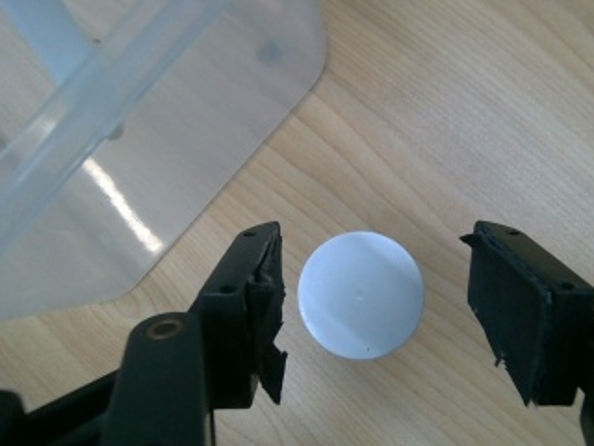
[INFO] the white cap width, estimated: 0.039 m.
